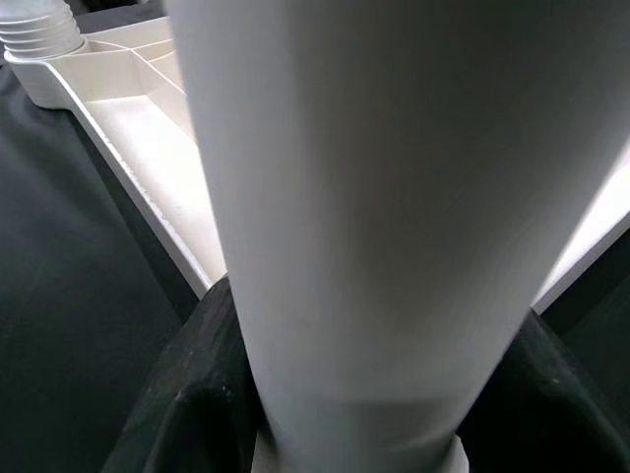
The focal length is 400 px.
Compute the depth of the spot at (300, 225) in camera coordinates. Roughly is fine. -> 5 cm, roughly.
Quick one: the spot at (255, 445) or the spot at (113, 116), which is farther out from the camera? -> It's the spot at (113, 116).
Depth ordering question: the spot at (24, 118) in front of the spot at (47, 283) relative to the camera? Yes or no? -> no
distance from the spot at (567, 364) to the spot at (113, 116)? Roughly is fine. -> roughly 37 cm
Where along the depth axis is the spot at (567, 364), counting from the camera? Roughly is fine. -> Close to 6 cm.
